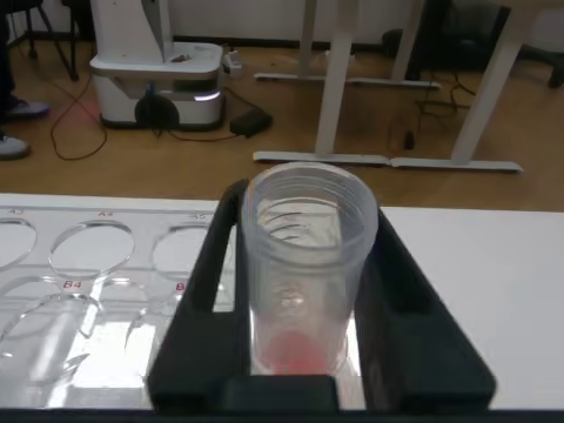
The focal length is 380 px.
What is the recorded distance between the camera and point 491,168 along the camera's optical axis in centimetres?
169.3

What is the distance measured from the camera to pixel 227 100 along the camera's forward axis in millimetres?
2078

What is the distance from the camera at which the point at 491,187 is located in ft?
5.296

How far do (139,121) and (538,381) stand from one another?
179.2 centimetres

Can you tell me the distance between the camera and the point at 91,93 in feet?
6.680

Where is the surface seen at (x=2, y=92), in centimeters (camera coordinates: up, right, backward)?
(53.5, -125.1, -162.6)

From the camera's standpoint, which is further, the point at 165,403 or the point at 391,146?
the point at 391,146

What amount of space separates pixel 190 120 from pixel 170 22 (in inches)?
57.46

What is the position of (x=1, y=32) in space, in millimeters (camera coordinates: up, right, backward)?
(730, -1141, -1475)

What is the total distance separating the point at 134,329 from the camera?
0.591 ft

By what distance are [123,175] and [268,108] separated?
88.9 cm

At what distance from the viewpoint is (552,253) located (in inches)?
9.92

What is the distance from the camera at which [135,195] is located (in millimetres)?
1372

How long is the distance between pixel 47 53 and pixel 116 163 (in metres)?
1.558

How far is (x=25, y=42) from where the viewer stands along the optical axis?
2595 millimetres

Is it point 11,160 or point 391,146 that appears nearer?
point 11,160

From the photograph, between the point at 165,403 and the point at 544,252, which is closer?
the point at 165,403
